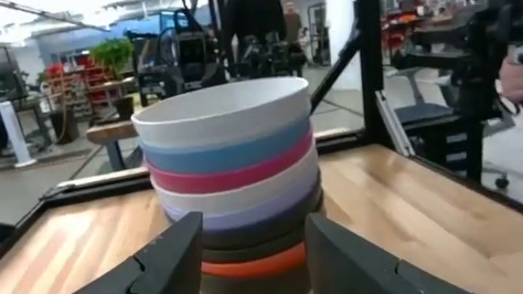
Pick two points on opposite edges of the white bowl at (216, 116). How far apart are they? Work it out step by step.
True span ≈ 13.1 cm
Edge pixels: (138, 134), (308, 97)
Span in pixels = √((308 − 138)² + (134 − 97)²) = 174 px
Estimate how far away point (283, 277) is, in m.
0.29
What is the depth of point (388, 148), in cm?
74.6
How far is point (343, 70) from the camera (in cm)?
73.5
